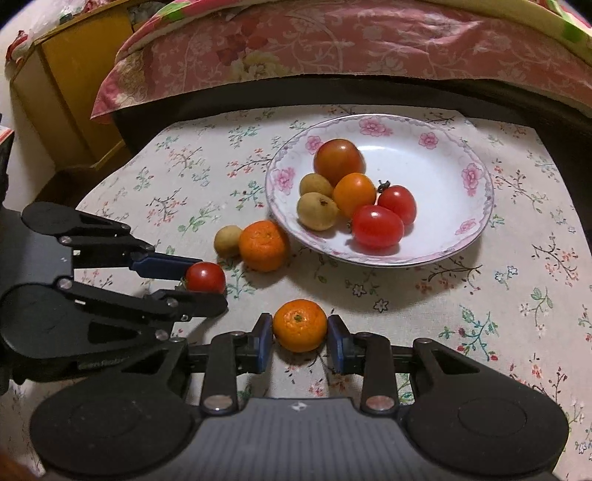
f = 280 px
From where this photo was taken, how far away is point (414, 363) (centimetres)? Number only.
8.5
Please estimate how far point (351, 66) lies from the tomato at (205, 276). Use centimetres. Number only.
27.9
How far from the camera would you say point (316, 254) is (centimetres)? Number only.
20.0
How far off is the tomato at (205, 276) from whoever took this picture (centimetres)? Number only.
17.1
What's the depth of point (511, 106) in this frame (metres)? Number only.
0.221
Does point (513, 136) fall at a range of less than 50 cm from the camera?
yes
